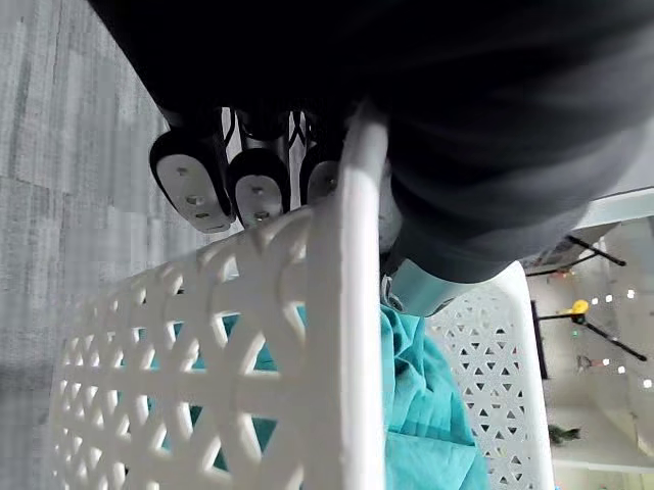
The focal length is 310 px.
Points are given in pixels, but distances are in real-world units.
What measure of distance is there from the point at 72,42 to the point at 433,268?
3.067 ft

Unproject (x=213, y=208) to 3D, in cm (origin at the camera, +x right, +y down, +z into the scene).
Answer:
(-4.2, -1.6, 10.7)

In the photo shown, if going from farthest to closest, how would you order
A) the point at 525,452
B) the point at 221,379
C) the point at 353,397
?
the point at 525,452 → the point at 221,379 → the point at 353,397

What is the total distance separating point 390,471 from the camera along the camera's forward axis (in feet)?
0.47

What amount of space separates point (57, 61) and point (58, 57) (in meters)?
0.01

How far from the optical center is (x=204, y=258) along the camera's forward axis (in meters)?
0.09

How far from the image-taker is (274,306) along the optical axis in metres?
0.07

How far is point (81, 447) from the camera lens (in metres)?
0.12

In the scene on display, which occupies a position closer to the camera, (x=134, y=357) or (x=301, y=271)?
(x=301, y=271)

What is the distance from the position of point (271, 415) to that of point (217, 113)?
2.93 inches

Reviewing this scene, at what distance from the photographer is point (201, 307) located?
86 mm

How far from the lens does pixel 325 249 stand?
0.06 metres

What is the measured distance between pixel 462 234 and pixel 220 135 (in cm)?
7.1

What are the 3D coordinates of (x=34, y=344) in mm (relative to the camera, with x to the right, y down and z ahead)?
(-525, 156, 535)

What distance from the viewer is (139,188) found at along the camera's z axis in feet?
2.44

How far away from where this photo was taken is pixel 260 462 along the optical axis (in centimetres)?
6.3

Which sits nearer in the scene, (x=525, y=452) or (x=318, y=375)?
(x=318, y=375)

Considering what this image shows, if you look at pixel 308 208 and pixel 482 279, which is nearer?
pixel 308 208

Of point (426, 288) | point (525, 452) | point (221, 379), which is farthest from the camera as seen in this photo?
point (525, 452)

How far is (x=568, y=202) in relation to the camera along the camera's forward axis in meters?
0.06

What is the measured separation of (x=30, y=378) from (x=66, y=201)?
327 mm

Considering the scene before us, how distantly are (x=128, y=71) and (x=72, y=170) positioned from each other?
12.06 inches

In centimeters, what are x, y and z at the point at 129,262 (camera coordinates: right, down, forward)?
(-46.5, 1.8, 69.8)
